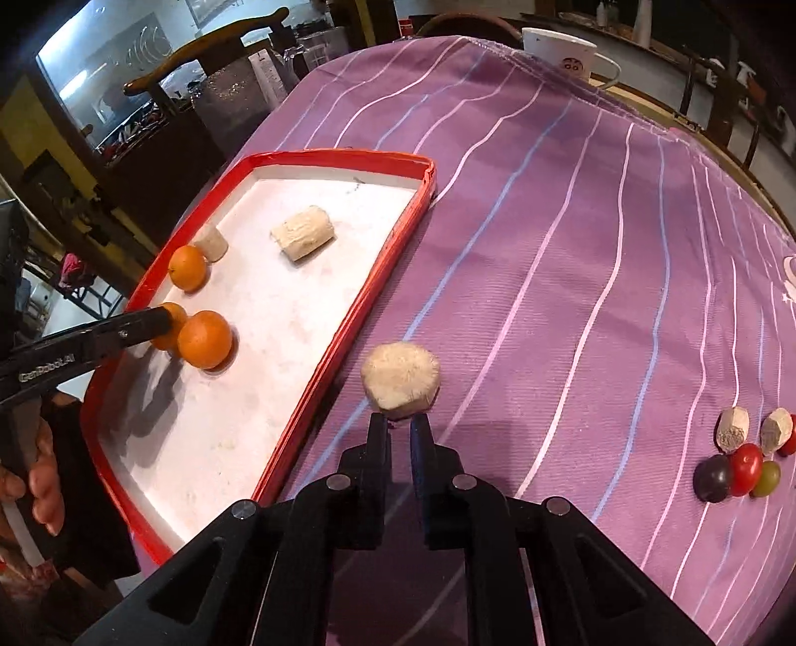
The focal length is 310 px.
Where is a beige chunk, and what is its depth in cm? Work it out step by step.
Position in the image: (401, 379)
Edges: (363, 387), (440, 373)
Size in pixels = sqrt((440 - 363)^2 + (387 - 373)^2) = 78 px
True size: about 3.2 cm
Depth = focal length * true size / size in pixels = 310 * 3.2 / 78 = 12.7 cm
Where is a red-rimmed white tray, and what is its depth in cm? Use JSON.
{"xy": [349, 327], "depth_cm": 13.6}
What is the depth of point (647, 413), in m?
0.115
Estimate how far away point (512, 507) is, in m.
0.066
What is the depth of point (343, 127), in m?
0.245
